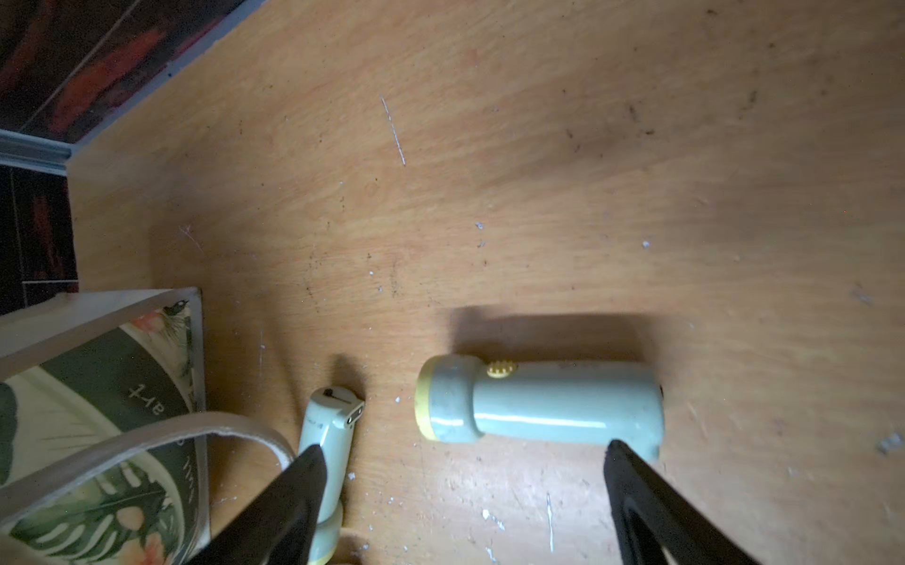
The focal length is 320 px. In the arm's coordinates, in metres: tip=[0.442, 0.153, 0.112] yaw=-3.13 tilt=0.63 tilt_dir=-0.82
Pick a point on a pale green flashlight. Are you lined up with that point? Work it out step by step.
Pale green flashlight: at (538, 405)
Spot straight below the gripper: (522, 393)
Offset right in the picture ≈ 0.008 m
Offset up in the picture ≈ -0.003 m
Picture right, in the arm's axes = (cos(yaw), sin(yaw)) = (cos(-3.13), sin(-3.13)) = (-1.000, -0.012)
Picture up, in the arm's axes = (-sin(yaw), cos(yaw)) = (0.012, -1.000)
Move = offset right × picture right + offset up × picture up = 0.008 × (-1.000, -0.012) + (-0.003) × (0.012, -1.000) = (-0.008, 0.003) m
Target = tip + move = (0.442, 0.153) + (-0.008, 0.003) = (0.434, 0.156) m
Length of the move = √((-0.008)² + 0.003²) = 0.009 m
Lined up (within 0.02 m)? 0.009 < 0.02, so yes
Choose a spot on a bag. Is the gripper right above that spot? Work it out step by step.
Bag: at (98, 391)
Spot straight below the gripper: (522, 393)
Offset right in the picture ≈ -0.293 m
Offset up in the picture ≈ -0.028 m
Picture right, in the arm's axes = (cos(yaw), sin(yaw)) = (cos(-3.13), sin(-3.13)) = (-1.000, -0.012)
Picture up, in the arm's axes = (-sin(yaw), cos(yaw)) = (0.012, -1.000)
Move = offset right × picture right + offset up × picture up = -0.293 × (-1.000, -0.012) + (-0.028) × (0.012, -1.000) = (0.293, 0.032) m
Target = tip + move = (0.442, 0.153) + (0.293, 0.032) = (0.735, 0.185) m
Length of the move = √(0.293² + 0.032²) = 0.295 m
Lined up (within 0.02 m)? 0.295 ≥ 0.02, so no
